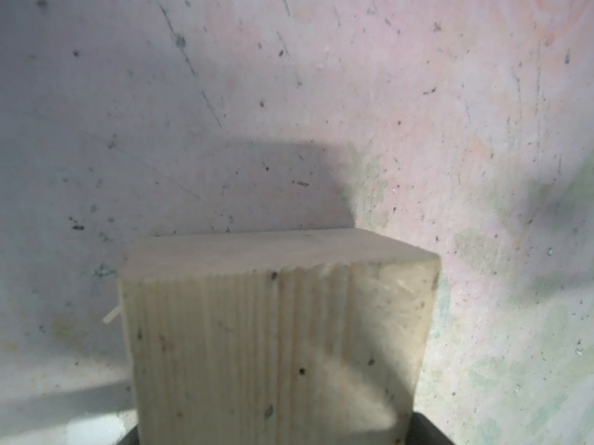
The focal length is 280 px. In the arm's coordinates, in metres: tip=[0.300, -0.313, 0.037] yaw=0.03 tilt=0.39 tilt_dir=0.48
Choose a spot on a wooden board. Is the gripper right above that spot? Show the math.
Wooden board: at (278, 326)
Going straight down, the gripper lands at: (281, 418)
Gap right in the picture: about -0.007 m
Gap up in the picture: about 0.043 m
Picture right, in the arm's axes = (cos(yaw), sin(yaw)) = (cos(0.03), sin(0.03)) = (1.000, 0.030)
Picture up, in the arm's axes = (-sin(yaw), cos(yaw)) = (-0.030, 1.000)
Move = gap right * picture right + gap up * picture up = -0.007 * (1.000, 0.030) + 0.043 * (-0.030, 1.000) = (-0.008, 0.043) m
Target = tip + move = (0.300, -0.313) + (-0.008, 0.043) = (0.292, -0.270) m
Length of the move = sqrt((-0.008)^2 + 0.043^2) = 0.044 m
Lined up (within 0.02 m)? 0.044 >= 0.02, so no
